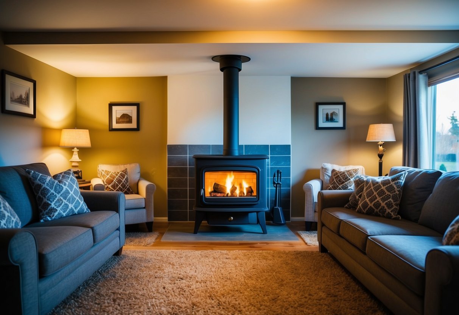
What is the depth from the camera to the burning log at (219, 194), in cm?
397.5
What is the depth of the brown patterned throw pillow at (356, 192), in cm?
299.8
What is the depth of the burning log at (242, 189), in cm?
403.5
